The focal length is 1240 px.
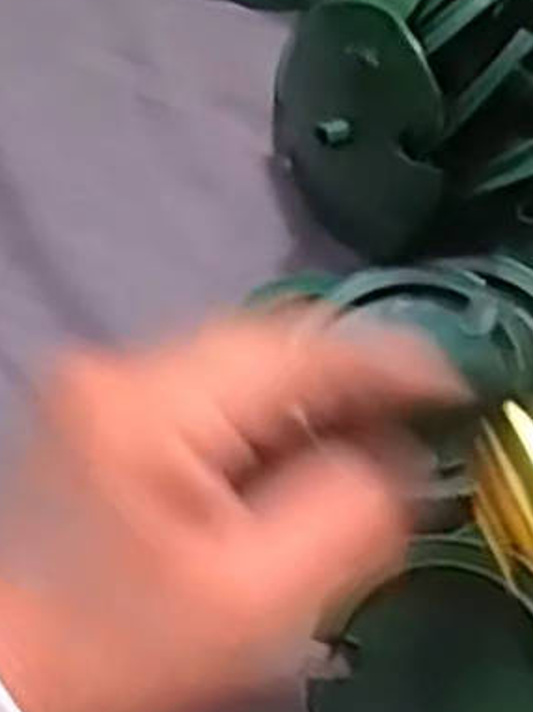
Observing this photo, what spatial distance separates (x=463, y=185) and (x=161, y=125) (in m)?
0.11

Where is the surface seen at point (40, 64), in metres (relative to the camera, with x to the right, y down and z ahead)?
(-0.081, -0.104, 0.443)

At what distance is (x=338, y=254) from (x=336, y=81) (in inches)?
2.25

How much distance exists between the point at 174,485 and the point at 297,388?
0.03m

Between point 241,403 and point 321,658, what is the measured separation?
14.3 centimetres

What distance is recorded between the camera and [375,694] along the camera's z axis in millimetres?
348

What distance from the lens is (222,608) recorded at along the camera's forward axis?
0.24 metres

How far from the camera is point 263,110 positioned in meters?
0.45

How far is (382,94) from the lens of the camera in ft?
1.38

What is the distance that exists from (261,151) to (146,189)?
0.04 m

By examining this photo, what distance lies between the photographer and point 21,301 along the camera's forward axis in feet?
1.31

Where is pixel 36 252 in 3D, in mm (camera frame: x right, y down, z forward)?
(-77, -34, 411)

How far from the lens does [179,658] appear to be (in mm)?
238

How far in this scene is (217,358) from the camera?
9.53 inches

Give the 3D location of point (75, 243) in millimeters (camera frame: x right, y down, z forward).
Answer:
(-64, -38, 415)

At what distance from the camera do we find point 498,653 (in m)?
0.34

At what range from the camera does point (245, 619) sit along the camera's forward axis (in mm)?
243
